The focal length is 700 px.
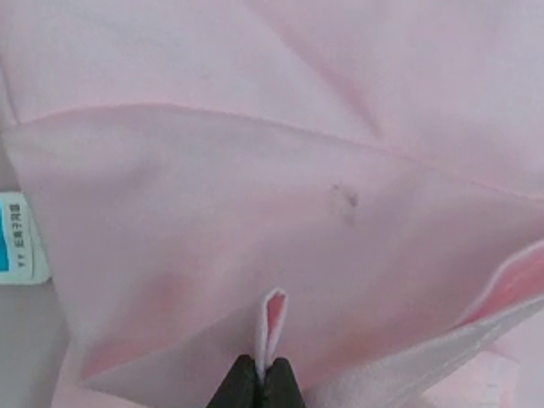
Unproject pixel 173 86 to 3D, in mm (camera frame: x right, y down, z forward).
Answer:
(-28, -34, 209)

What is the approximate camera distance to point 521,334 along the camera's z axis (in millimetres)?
252

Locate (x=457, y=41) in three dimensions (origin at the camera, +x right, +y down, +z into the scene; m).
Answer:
(0.061, -0.053, 0.237)

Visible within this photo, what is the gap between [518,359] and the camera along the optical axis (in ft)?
0.823

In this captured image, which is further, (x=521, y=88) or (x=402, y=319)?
(x=521, y=88)

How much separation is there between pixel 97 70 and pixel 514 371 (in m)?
0.174

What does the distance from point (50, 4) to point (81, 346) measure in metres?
0.096

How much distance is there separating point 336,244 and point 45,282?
88mm

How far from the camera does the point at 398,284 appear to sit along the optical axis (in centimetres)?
21.4

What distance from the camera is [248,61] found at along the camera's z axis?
0.216m

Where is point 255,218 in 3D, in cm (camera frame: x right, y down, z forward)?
(-0.5, 0.5, 21.6)

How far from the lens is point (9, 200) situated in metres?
0.200

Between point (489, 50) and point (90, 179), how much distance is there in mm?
138

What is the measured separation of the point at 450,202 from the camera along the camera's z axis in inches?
9.05

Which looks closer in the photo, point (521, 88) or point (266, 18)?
point (266, 18)

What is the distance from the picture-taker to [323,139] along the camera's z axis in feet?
0.729

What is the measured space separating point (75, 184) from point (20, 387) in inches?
2.46

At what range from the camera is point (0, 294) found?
0.661 feet

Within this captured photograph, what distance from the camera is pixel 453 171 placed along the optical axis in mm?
237
